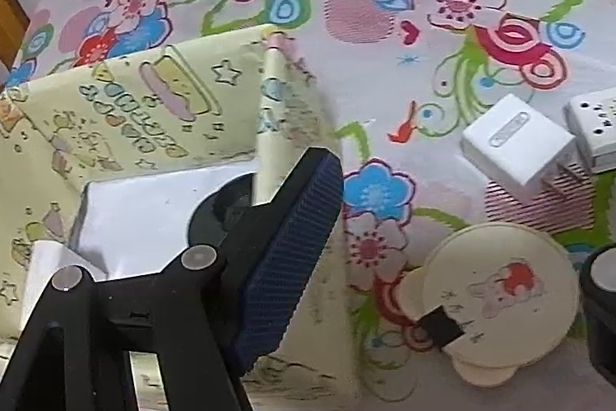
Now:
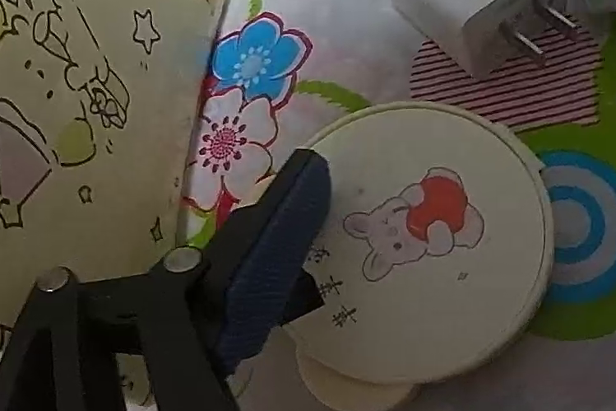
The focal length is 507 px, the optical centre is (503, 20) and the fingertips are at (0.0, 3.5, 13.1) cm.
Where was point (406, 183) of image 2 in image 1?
[499, 266]
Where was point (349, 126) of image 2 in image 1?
[460, 237]
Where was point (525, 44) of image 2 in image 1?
[552, 185]
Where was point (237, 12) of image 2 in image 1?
[351, 156]
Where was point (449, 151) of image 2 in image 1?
[521, 250]
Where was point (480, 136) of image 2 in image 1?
[537, 241]
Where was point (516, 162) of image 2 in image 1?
[557, 253]
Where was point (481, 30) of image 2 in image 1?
[532, 183]
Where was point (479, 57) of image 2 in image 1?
[527, 193]
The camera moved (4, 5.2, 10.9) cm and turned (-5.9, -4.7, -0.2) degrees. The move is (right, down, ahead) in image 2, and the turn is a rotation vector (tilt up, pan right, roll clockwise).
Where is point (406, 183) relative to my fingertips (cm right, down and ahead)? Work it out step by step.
In image 1: (499, 266)
Lens distortion: large, but it has little effect on this depth
With the camera's turn undone = (499, 266) rotated by (5.9, 4.7, 0.2) degrees = (539, 205)
Disparity in x = 539 - 406 = 133 px
Pixels from centre = 539 - 503 = 36 px
Depth = (focal length × move right - pixels from centre × move ahead) / disparity = (507 × 4 - 36 × 10.9) / 133 = (2028 - 392.4) / 133 = 1635.6 / 133 = 12.3 cm
Right of the camera ≈ -2.5 cm
Down from the camera ≈ 4.1 cm
Offset = (right, down, depth) - fingertips = (-2.5, 4.1, 12.3) - (0.0, 3.5, 13.1) = (-2.5, 0.6, -0.8) cm
Between the fingers? maybe
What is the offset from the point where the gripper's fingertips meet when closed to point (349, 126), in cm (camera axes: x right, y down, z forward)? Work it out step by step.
In image 1: (460, 237)
Lens distortion: large, but it has little effect on this depth
With the camera's turn undone = (460, 237) rotated by (5.9, 4.7, 0.2) degrees = (502, 177)
Disparity in x = 502 - 349 = 153 px
Pixels from centre = 502 - 503 = -1 px
Depth = (focal length × move right - pixels from centre × move ahead) / disparity = (507 × 4 - (-1) × 10.9) / 153 = (2028 - (-10.9)) / 153 = 2038.9 / 153 = 13.3 cm
Right of the camera ≈ -4.2 cm
Down from the camera ≈ 2.9 cm
Offset = (right, down, depth) - fingertips = (-4.2, 2.9, 13.3) - (0.0, 3.5, 13.1) = (-4.2, -0.6, 0.2) cm
Between the fingers? maybe
